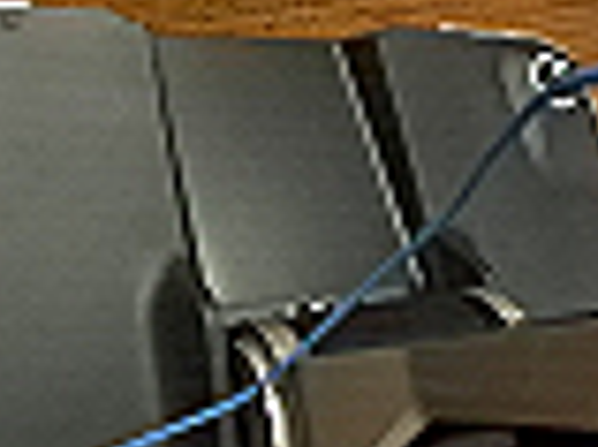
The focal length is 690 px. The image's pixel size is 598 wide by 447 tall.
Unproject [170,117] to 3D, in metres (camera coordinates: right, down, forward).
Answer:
(-0.096, -0.079, 0.519)

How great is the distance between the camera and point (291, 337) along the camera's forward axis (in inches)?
14.62

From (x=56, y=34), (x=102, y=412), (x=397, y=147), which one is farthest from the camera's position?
(x=397, y=147)

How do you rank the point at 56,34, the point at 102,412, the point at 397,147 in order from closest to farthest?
the point at 102,412 → the point at 56,34 → the point at 397,147

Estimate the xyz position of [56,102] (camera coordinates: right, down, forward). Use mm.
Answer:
(-157, -79, 456)

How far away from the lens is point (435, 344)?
268 millimetres

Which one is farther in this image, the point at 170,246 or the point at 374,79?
the point at 374,79

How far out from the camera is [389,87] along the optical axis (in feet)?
1.881

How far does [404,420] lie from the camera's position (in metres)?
0.291

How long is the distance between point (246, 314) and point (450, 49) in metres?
0.318

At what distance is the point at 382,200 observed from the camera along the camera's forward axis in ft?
1.861

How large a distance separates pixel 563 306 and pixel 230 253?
285mm

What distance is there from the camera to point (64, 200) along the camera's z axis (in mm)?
437

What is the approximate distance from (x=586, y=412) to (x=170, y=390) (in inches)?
10.71

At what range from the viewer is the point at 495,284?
546 mm

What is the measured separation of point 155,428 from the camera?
0.401 m

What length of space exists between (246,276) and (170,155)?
9.9 cm

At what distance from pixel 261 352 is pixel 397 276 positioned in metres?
0.199

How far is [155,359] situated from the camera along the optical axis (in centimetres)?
41.5

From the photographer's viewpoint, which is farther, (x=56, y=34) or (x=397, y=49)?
(x=397, y=49)

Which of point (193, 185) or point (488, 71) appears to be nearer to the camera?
point (193, 185)

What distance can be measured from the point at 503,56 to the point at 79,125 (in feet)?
1.273

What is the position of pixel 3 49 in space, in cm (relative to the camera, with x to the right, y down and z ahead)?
(-19.0, -11.3, 45.6)
